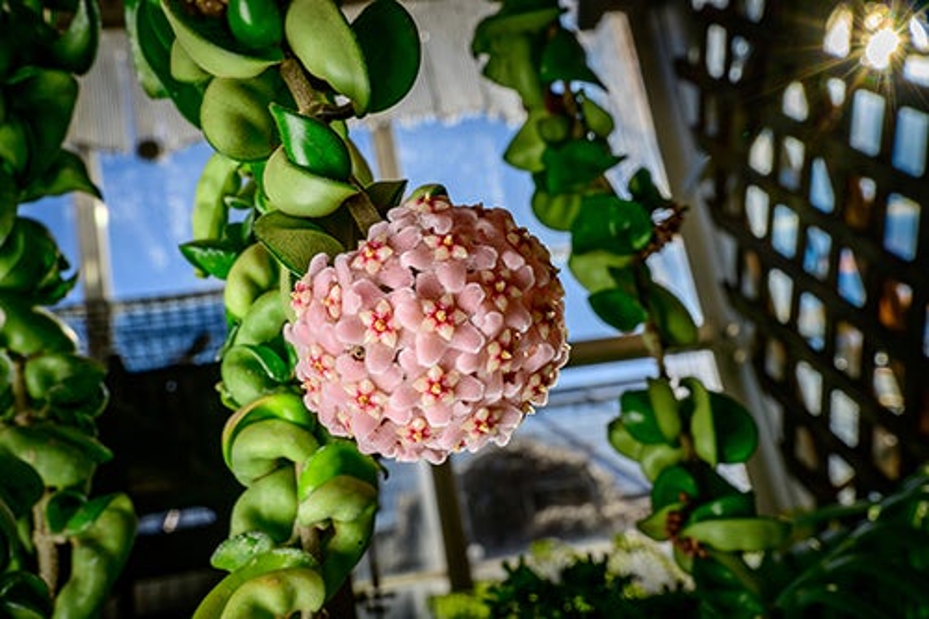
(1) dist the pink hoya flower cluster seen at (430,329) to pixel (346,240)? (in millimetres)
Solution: Close to 42 mm.
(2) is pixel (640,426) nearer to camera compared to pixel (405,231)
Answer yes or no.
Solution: no
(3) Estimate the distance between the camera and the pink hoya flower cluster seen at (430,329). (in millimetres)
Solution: Around 277 mm.
